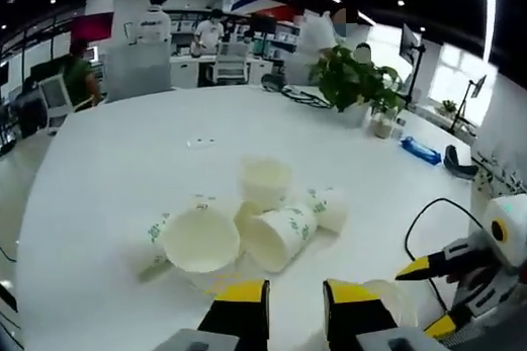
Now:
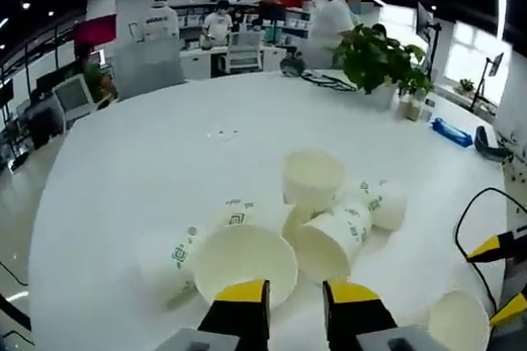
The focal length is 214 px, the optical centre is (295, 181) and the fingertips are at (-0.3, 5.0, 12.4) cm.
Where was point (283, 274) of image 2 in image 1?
[227, 251]
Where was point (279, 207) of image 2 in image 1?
[235, 202]
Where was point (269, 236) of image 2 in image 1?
[222, 222]
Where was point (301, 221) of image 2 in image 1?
[252, 213]
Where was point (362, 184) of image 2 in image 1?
[310, 190]
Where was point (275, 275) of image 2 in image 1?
[222, 252]
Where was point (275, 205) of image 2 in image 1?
[232, 200]
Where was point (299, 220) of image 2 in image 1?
[250, 212]
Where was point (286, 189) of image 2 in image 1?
[243, 188]
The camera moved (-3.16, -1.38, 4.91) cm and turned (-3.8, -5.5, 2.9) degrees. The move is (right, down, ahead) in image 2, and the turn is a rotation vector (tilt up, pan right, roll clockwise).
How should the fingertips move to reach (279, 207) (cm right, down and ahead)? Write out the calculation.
In image 1: (235, 202)
Lens distortion: too large to triangulate
Depth by eye ≈ 20.0 cm
Right of the camera = (x - centre x) × depth / focal length = (279 - 295) × 20.0 / 214 = -1.5 cm
Down from the camera = (y - centre y) × depth / focal length = (207 - 181) × 20.0 / 214 = 2.4 cm
Offset = (right, down, depth) - fingertips = (-1.5, 2.4, 20.0) - (-0.3, 5.0, 12.4) = (-1.2, -2.6, 7.6) cm
If I closed now, would that point be between the fingertips? no
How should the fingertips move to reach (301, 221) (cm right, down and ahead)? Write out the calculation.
In image 1: (252, 213)
Lens distortion: too large to triangulate
Depth by eye ≈ 20.5 cm
Right of the camera = (x - centre x) × depth / focal length = (301 - 295) × 20.5 / 214 = 0.6 cm
Down from the camera = (y - centre y) × depth / focal length = (221 - 181) × 20.5 / 214 = 3.8 cm
Offset = (right, down, depth) - fingertips = (0.6, 3.8, 20.5) - (-0.3, 5.0, 12.4) = (0.9, -1.2, 8.1) cm
If I closed now, would that point be between the fingertips? no
